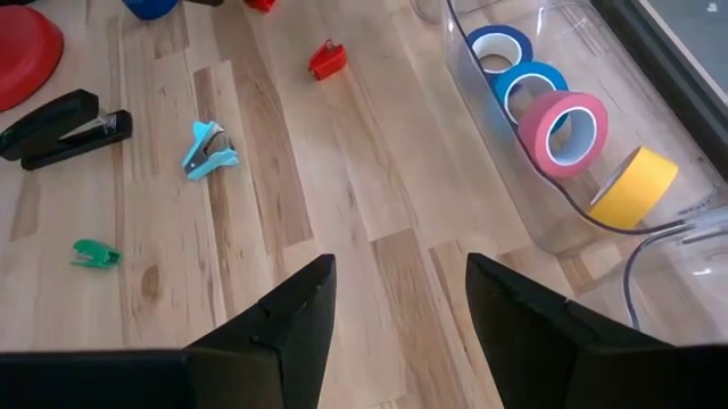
Question: Seen from the camera, does reaching the blue tape roll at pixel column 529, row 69 from its left put the hand between the black stapler and the blue tape roll?
Answer: Yes.

Question: When the blue tape roll is pulled away from the black stapler, which side of the blue tape roll goes last, left or right?
Answer: Left.

